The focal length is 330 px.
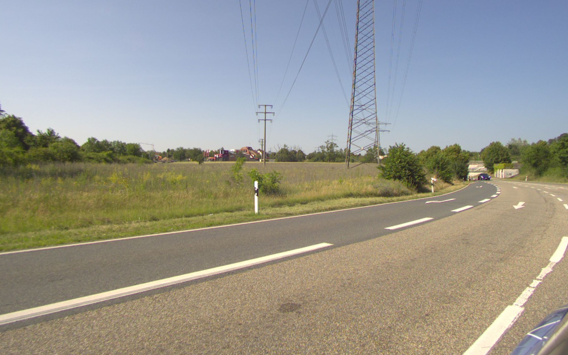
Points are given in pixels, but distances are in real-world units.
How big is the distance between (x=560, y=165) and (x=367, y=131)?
4907 centimetres

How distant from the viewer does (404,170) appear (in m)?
29.2

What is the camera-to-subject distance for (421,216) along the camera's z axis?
11.4m

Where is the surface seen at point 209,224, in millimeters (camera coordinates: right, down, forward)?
(-2072, 1246, 9221)

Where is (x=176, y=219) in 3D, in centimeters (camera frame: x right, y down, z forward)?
(-329, 123, 1009)

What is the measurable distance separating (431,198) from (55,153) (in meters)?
52.9

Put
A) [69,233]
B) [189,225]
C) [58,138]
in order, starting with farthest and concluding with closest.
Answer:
[58,138]
[189,225]
[69,233]

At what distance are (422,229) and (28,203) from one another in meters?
12.0

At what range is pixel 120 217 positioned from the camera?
9798mm

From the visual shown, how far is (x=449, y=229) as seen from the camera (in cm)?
887

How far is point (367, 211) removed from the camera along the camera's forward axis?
1276 centimetres

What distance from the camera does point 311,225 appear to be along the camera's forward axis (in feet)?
30.5

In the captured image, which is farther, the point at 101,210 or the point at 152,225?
the point at 101,210

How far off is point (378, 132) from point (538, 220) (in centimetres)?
5397

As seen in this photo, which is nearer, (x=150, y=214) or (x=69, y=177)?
(x=150, y=214)

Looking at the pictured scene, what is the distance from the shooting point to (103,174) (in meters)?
25.5

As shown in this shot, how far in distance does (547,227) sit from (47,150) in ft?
188

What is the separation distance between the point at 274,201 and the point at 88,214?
6.97 metres

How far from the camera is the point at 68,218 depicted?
9.03 m

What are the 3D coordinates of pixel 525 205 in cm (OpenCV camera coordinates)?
(1106, 122, 1577)

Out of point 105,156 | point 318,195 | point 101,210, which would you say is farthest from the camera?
point 105,156

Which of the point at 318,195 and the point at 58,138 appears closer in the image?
the point at 318,195

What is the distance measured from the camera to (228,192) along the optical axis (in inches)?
645
